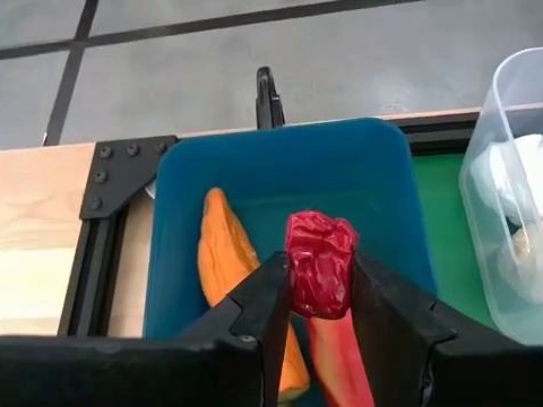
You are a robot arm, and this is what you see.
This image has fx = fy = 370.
Looking at this photo, what's the depth of the carrot at (231, 266)? No need to be exact.
About 202 mm.
Looking at this photo, what's the depth of the red pepper at (319, 262)? No need to be exact.
About 100 mm.
Looking at this photo, what's the depth of the surface at (465, 86)? No need to be exact.
About 1188 mm.
Looking at this photo, what's the depth of the blue basket at (364, 182)? No need to be exact.
About 229 mm.
Looking at this photo, what's the depth of the surface at (1, 135)? No need to be exact.
About 1434 mm.
Looking at this photo, what's the depth of the surface at (95, 174)? No need to be exact.
About 250 mm.
what's the real distance the blue basket at (364, 182) to the red pepper at (319, 262)
No need to be exact.
About 139 mm.
